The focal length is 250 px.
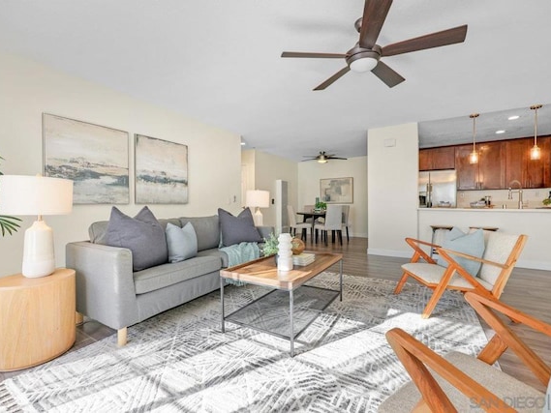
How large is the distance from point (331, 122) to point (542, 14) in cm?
277

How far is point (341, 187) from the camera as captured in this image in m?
7.78

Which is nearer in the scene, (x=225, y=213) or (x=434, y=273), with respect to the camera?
(x=434, y=273)

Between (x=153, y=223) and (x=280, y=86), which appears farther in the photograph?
(x=280, y=86)

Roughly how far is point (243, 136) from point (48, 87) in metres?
3.22

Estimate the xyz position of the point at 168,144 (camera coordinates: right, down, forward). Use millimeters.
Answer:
(-1652, -955, 3886)

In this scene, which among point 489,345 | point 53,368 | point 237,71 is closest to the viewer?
point 489,345

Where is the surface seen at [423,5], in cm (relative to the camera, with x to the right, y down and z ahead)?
(107, -146, 183)

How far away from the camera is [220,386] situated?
1.39m

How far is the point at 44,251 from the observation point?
172cm

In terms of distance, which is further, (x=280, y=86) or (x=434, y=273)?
(x=280, y=86)

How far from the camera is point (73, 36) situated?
7.17 ft

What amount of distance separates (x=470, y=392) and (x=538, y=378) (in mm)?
529

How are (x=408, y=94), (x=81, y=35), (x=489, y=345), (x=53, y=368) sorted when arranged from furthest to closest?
(x=408, y=94)
(x=81, y=35)
(x=53, y=368)
(x=489, y=345)

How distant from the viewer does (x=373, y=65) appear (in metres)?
2.13

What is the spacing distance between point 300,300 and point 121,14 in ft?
9.49

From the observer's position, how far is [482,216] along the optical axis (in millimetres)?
4173

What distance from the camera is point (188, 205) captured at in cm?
425

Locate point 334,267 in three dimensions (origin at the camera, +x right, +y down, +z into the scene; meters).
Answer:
(0.89, 0.92, 3.80)

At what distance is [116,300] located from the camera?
175 cm

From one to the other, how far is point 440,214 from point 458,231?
210 centimetres

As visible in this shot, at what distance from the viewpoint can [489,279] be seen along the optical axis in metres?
2.15

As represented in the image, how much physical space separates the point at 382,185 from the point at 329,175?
3.25 metres
